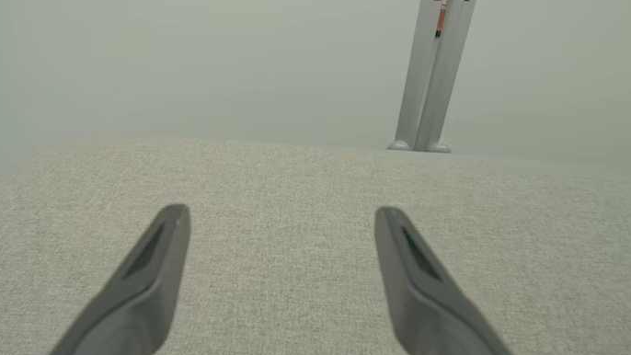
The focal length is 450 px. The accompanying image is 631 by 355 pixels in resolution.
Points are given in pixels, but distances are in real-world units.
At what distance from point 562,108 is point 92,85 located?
758 mm

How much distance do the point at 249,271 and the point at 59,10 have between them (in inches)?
23.42

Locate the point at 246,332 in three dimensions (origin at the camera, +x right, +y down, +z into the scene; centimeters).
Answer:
(-3.6, 8.2, 23.1)

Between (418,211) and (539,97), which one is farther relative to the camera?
(539,97)

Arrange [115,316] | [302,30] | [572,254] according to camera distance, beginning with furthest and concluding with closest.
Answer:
[302,30]
[572,254]
[115,316]

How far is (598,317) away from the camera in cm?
26.2

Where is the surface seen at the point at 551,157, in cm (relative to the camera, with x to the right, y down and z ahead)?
(40.1, -3.3, 80.9)

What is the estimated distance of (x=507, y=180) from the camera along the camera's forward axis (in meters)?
0.40

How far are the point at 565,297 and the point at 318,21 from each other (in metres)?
0.52

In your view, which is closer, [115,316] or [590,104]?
[115,316]

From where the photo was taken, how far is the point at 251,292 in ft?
0.84

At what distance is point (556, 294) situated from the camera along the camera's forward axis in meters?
0.28

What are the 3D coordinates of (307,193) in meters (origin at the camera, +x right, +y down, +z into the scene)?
(-0.006, 0.013, 0.356)

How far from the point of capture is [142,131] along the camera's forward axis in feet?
2.45

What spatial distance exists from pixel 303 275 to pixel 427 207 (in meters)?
0.12

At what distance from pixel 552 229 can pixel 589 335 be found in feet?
0.34

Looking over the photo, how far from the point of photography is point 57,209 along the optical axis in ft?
1.05

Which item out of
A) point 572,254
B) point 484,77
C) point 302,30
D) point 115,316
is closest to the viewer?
point 115,316

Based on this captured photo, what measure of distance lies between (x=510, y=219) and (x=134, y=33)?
0.58 m

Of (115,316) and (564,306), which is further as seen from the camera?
(564,306)

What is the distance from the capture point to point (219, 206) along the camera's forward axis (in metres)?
0.33

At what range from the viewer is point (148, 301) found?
0.07 metres

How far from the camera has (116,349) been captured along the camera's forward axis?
0.07 meters
